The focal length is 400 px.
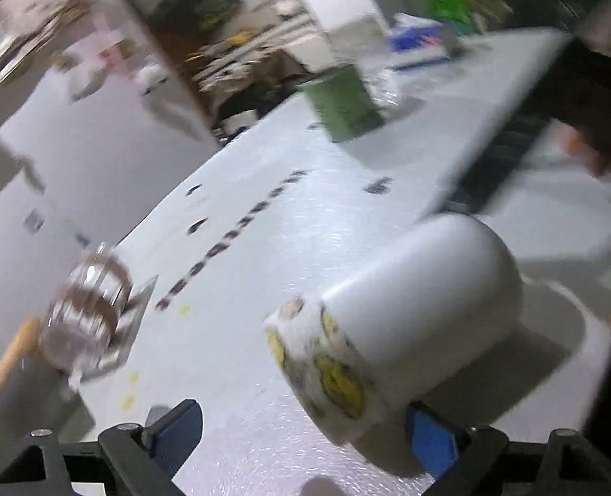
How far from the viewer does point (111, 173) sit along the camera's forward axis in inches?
45.63

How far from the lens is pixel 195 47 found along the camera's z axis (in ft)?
10.621

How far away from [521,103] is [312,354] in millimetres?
120

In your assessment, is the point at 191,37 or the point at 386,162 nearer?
the point at 386,162

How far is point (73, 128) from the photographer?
1057 mm

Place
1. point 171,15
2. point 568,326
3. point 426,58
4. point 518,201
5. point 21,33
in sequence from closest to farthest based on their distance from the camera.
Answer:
point 568,326 → point 518,201 → point 426,58 → point 21,33 → point 171,15

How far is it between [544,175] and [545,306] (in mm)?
121

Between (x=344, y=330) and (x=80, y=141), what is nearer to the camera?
(x=344, y=330)

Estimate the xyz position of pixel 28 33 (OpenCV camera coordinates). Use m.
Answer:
(-0.832, -0.716, 0.871)

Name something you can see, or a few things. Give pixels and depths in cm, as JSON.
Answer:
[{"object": "cup", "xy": [399, 336], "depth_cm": 12.7}]

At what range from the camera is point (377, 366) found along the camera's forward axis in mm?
126

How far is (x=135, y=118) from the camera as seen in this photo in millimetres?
1179

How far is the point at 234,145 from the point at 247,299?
498 millimetres

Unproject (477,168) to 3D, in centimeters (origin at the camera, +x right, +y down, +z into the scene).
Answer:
(6.6, -3.3, 14.2)

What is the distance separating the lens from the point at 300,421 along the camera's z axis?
18.4 cm

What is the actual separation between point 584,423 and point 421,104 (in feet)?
1.341

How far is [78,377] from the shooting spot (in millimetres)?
351

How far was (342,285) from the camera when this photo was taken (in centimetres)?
14.1
